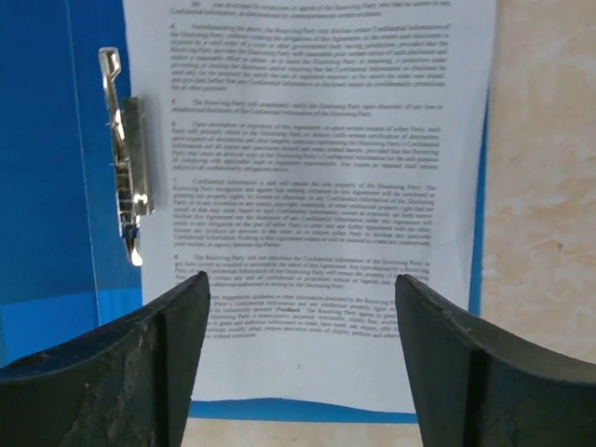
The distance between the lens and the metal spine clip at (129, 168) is 258 mm.
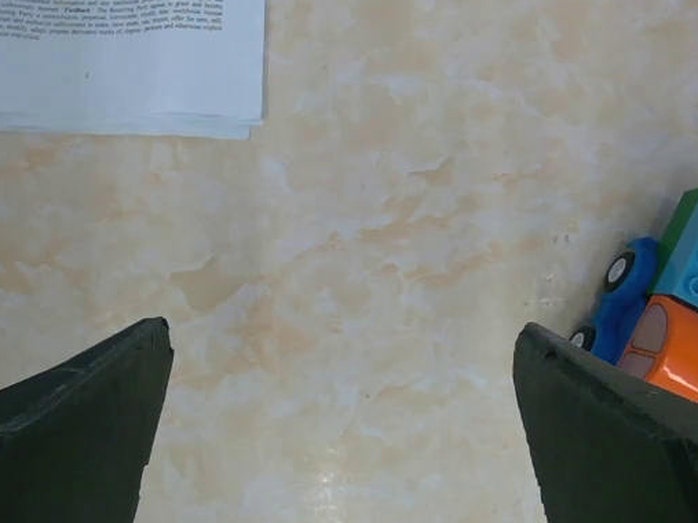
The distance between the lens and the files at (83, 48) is 342 mm.
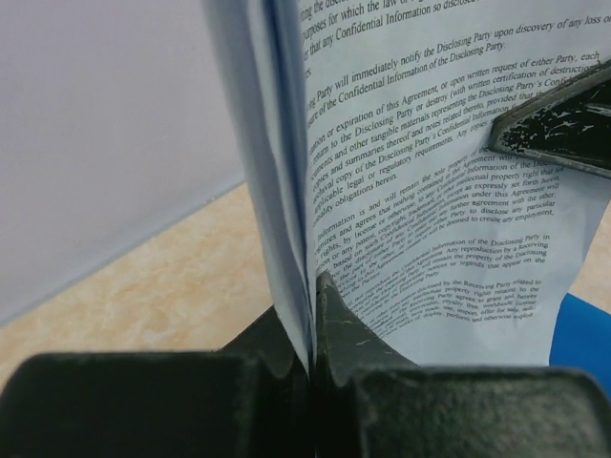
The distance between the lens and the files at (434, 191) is 166 mm.
